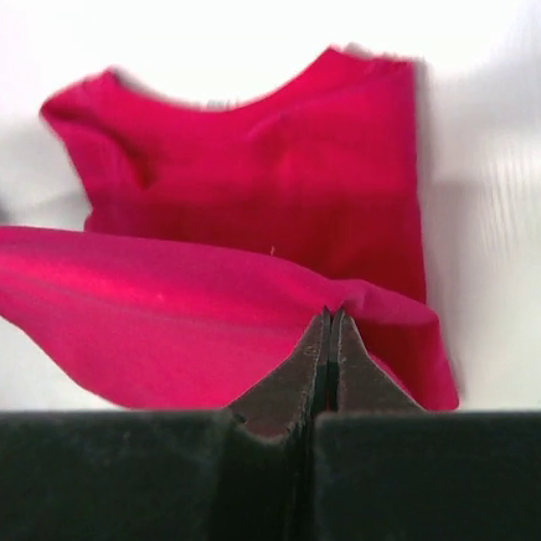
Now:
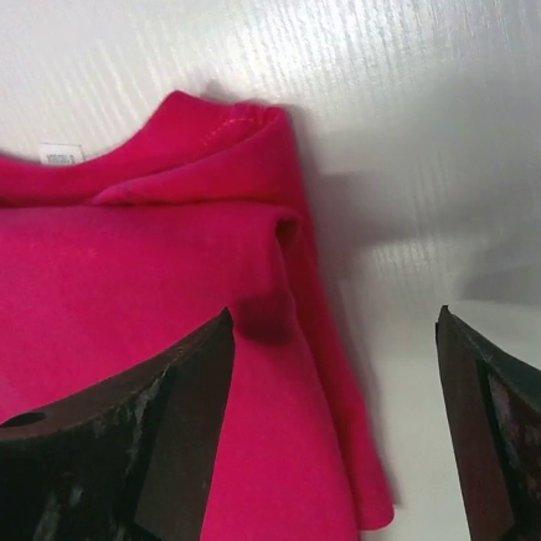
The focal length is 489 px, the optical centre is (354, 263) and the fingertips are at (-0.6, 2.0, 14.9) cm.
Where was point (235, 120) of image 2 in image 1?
[372, 69]
